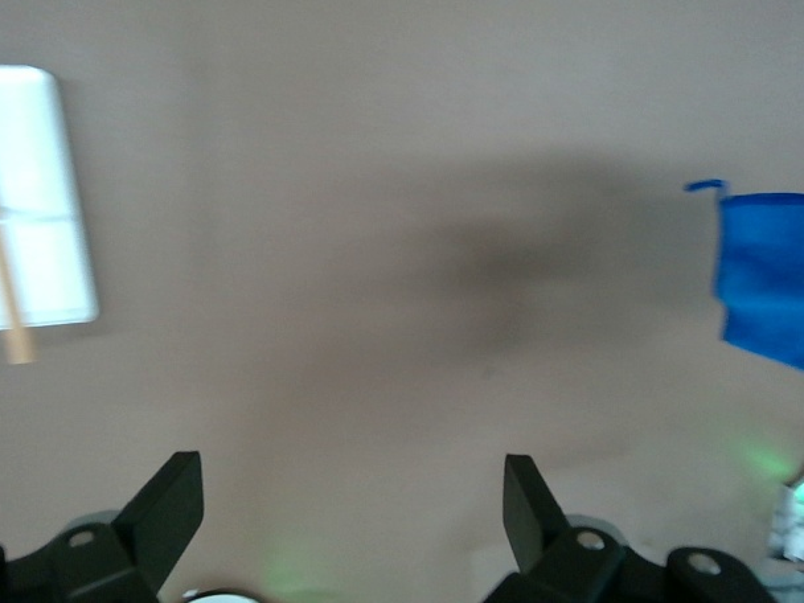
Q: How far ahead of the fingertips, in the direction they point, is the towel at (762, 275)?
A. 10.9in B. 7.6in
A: A.
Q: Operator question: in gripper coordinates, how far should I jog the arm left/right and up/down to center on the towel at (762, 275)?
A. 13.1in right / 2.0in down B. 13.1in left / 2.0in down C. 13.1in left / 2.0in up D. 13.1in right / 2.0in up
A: D.
